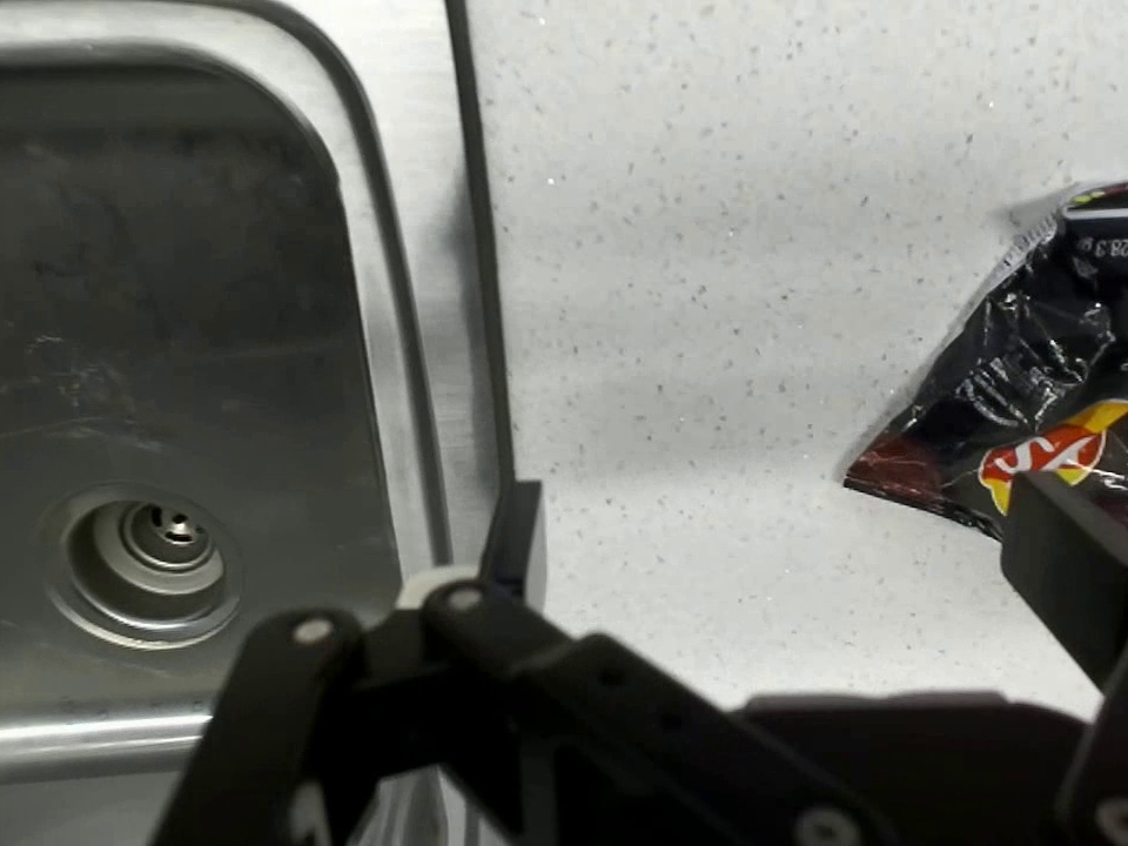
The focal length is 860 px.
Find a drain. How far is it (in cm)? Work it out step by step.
Position in the image: (149, 583)
Opposite edges: (67, 572), (226, 572)
Apparent size = 226 − 67 = 159 px
Physical size ≈ 9.0 cm
Depth = focal length × physical size ÷ apparent size = 860 × 9.0 ÷ 159 = 48.7 cm
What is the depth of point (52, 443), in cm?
46.3
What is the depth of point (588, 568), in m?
0.36
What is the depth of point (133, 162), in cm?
39.7
